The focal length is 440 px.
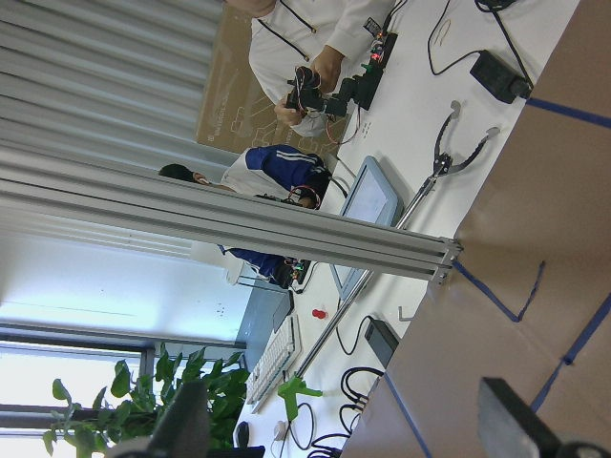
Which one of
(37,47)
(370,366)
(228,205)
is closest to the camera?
(228,205)

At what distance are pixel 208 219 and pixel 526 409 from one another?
43.7cm

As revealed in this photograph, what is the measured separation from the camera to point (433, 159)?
2.846 feet

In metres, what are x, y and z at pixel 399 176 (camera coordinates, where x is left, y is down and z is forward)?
(-0.201, -0.116, 0.969)

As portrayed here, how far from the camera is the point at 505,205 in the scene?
580mm

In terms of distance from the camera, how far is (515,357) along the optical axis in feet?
1.720

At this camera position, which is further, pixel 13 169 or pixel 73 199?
pixel 73 199

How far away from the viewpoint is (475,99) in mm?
786

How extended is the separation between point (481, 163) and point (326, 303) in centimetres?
58.3

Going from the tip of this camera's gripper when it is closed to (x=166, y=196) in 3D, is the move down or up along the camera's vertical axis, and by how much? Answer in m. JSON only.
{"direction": "up", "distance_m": 0.094}

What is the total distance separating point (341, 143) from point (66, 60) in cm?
249.3

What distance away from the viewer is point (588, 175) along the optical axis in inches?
18.93

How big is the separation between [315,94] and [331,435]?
825 mm

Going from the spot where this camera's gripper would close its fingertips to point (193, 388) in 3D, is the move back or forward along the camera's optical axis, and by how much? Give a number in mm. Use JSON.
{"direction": "back", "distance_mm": 23}

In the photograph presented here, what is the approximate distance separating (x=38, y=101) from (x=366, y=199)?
2.873 metres

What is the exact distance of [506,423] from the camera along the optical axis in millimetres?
123

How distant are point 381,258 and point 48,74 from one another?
10.254 ft

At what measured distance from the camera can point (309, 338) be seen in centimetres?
121.9

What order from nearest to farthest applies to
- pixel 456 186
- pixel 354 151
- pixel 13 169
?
pixel 13 169 → pixel 456 186 → pixel 354 151

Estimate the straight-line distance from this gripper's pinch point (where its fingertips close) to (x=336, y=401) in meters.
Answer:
0.932

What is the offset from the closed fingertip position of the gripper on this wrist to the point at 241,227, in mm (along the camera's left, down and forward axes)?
(91, -59, 371)

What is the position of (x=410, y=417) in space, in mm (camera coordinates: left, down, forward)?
(-156, 287, 676)

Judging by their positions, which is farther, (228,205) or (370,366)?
(370,366)

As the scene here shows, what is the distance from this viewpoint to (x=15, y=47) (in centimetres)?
282.6

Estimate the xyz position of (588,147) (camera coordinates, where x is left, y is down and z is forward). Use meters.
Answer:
(-0.309, -0.090, 0.487)

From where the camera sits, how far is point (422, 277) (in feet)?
2.097

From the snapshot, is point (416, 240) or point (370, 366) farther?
point (370, 366)
